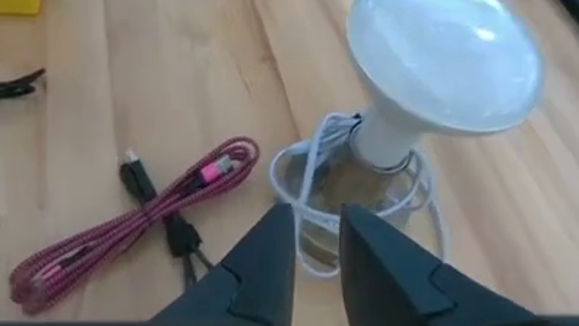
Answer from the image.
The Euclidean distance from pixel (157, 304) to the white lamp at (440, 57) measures 8.3 in.
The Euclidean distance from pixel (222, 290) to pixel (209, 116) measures 12.3 in.
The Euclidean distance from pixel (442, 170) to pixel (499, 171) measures 2.2 in.
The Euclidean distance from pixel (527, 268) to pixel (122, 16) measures 15.2 in.
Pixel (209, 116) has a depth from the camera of 14.5 in.
